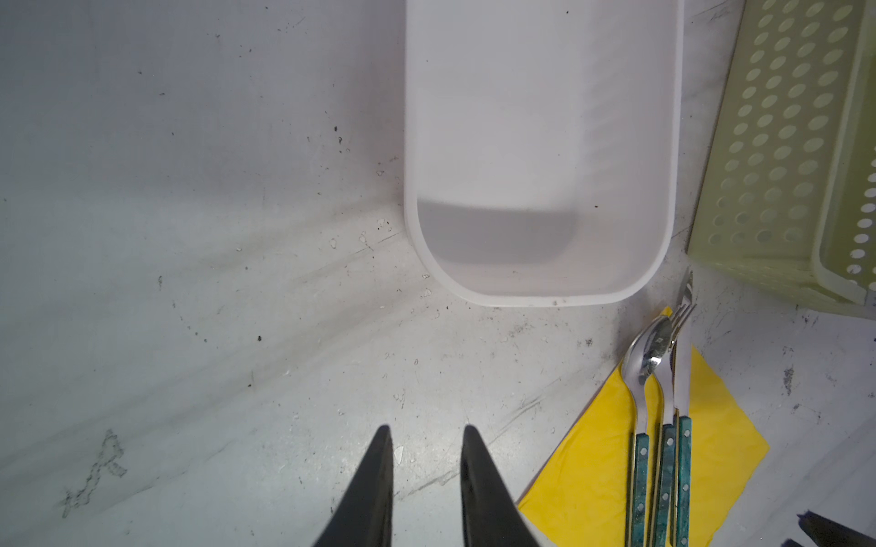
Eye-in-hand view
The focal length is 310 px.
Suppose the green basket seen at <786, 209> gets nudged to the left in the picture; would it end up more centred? yes
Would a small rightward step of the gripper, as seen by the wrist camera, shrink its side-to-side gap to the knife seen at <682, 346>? yes
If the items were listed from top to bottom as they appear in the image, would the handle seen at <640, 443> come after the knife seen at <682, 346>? yes
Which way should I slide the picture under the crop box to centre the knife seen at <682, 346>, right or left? left
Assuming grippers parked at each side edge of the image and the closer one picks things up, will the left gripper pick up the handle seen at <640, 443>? no
